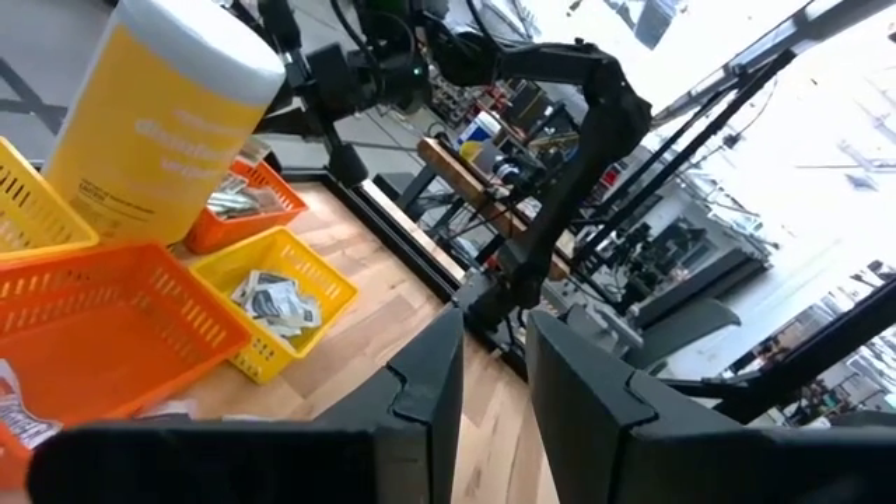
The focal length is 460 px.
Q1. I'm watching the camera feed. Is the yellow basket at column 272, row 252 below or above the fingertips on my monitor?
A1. In the photo, the yellow basket at column 272, row 252 is above the fingertips.

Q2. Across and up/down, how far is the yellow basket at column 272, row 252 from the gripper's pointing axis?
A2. The sideways and vertical offset from the gripper's axis to the yellow basket at column 272, row 252 is 20.7 cm to the left and 11.1 cm down.

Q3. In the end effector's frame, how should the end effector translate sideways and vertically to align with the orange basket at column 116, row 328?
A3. To line the gripper up with the orange basket at column 116, row 328 in its own frame, it should move 25.8 cm to the left and 10.9 cm down.

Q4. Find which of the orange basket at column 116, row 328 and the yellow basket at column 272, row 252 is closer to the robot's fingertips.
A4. Between the orange basket at column 116, row 328 and the yellow basket at column 272, row 252, the end effector is closest to the orange basket.

